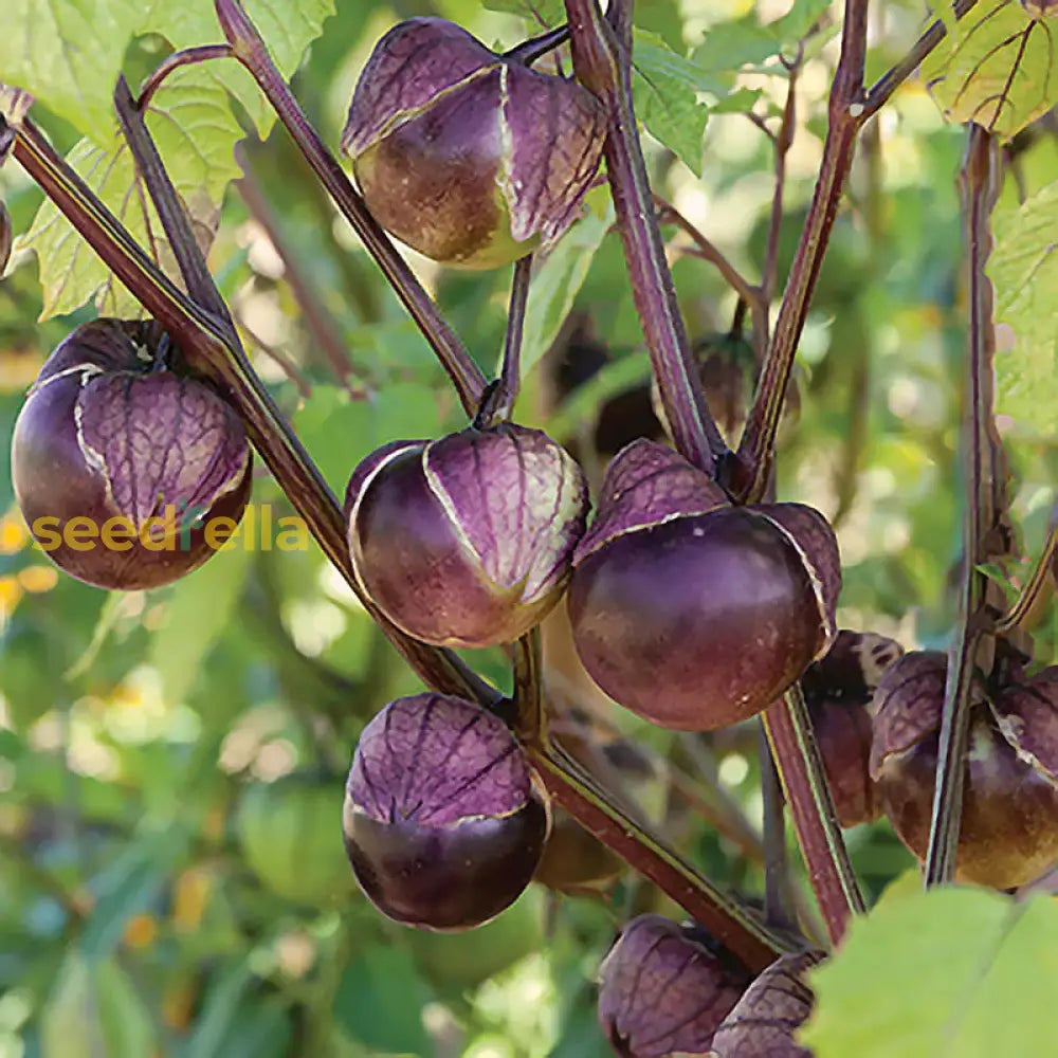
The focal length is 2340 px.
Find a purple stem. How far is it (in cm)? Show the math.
Position in the image: (978, 505)
Edges: (946, 880), (988, 134)
Apparent span = sqrt((988 - 946)**2 + (880 - 134)**2) = 747 px
Real span ~ 15.0 cm
Distance from the camera = focal length * real span / apparent span = 2340 * 15.0 / 747 = 47.0 cm
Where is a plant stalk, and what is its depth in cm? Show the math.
Position in the image: (330, 533)
Edges: (0, 127), (755, 965)
Apparent span = sqrt((755 - 0)**2 + (965 - 127)**2) = 1128 px
Real span ~ 20.1 cm
Distance from the camera = focal length * real span / apparent span = 2340 * 20.1 / 1128 = 41.7 cm
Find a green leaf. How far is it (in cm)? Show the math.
Position in the image: (120, 188)
Edges: (41, 317), (225, 93)
Apparent span = sqrt((225 - 41)**2 + (317 - 93)**2) = 290 px
Real span ~ 5.9 cm
Distance from the camera = focal length * real span / apparent span = 2340 * 5.9 / 290 = 47.6 cm
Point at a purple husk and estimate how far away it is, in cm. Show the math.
Position in the image: (437, 764)
Edges: (352, 762), (528, 768)
Apparent span = sqrt((528 - 352)**2 + (768 - 762)**2) = 176 px
Real span ~ 3.2 cm
Distance from the camera = focal length * real span / apparent span = 2340 * 3.2 / 176 = 42.5 cm
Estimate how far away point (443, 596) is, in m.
0.39
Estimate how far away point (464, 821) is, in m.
0.42
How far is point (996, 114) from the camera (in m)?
0.45
